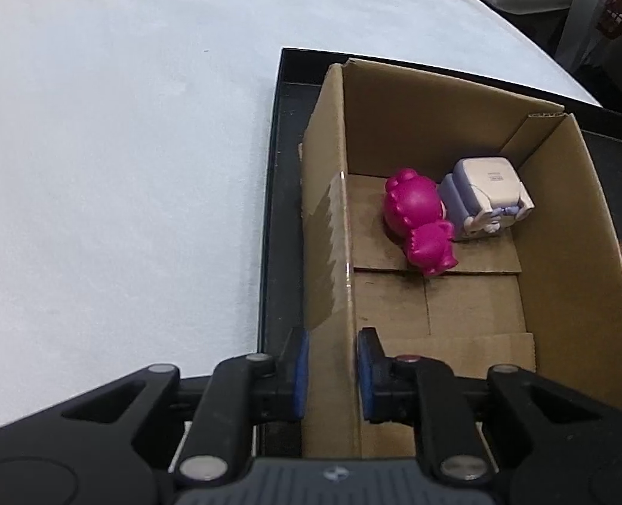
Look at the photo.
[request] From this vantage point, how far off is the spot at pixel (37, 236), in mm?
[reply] It's 251 mm away.
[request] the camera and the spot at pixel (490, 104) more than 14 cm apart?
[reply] Yes
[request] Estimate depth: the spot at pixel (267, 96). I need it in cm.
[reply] Close to 32.7 cm.
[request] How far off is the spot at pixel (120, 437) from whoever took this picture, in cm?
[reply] Close to 6.6 cm.
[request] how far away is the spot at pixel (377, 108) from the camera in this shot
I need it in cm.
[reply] Somewhere near 23.2 cm.
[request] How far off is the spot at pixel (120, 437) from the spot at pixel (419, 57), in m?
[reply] About 0.396 m, straight-line.
